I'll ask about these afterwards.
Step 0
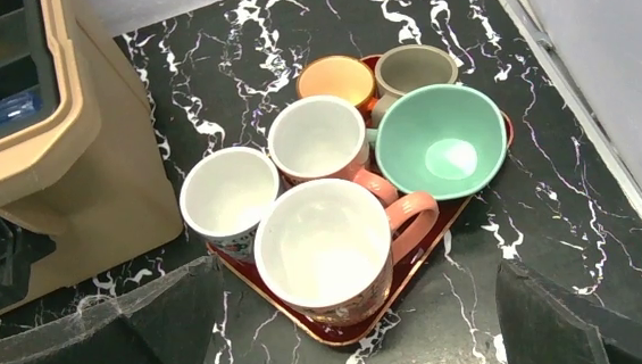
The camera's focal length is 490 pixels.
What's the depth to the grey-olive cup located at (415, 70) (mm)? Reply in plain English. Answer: The grey-olive cup located at (415, 70) appears at a camera distance of 422 millimetres.
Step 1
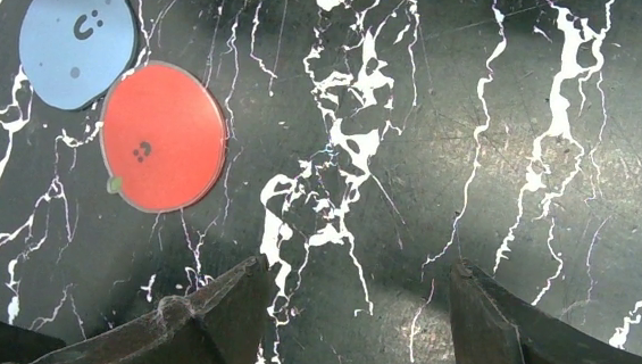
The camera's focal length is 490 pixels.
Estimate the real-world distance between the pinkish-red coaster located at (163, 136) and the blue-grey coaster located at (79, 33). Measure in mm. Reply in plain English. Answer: The 3D distance between the pinkish-red coaster located at (163, 136) and the blue-grey coaster located at (79, 33) comes to 87 millimetres.
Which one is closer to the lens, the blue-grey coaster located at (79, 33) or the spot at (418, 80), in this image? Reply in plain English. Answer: Between the blue-grey coaster located at (79, 33) and the spot at (418, 80), the lens is nearest to the spot at (418, 80).
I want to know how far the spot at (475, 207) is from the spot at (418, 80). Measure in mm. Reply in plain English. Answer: As the crow flies, the spot at (475, 207) to the spot at (418, 80) is 72 millimetres.
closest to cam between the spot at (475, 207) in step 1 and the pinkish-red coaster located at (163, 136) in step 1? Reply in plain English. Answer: Weighing the spot at (475, 207) in step 1 against the pinkish-red coaster located at (163, 136) in step 1 for camera distance, the nearer is the spot at (475, 207) in step 1.
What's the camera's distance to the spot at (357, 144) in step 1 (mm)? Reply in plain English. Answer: The distance from the camera to the spot at (357, 144) in step 1 is 262 millimetres.
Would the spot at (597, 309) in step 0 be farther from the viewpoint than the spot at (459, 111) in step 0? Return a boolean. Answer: False
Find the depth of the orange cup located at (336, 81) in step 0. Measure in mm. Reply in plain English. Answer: From where the picture was taken, the orange cup located at (336, 81) in step 0 is about 412 millimetres away.
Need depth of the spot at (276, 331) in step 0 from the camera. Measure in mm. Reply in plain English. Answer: The distance from the camera to the spot at (276, 331) in step 0 is 377 millimetres.
